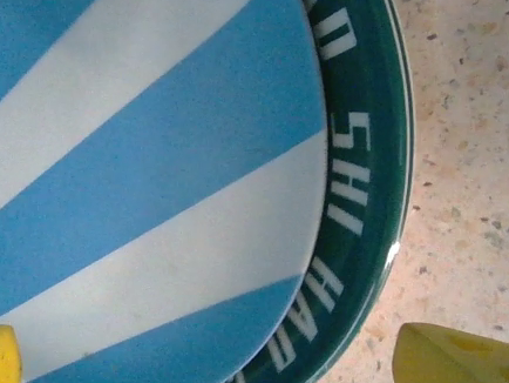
Along the line the hand is pointing, how far ahead of the fingertips does the dark green lettered plate at pixel (367, 161) lie? Round it.
=> 2 cm.
how much left or right till im lined up with the dark green lettered plate at pixel (367, 161)
Round it.
=> Right by 4 cm.
Before grasping, in my camera's picture, do I need to go up or down to point straight at the dark green lettered plate at pixel (367, 161)?
=> Up.
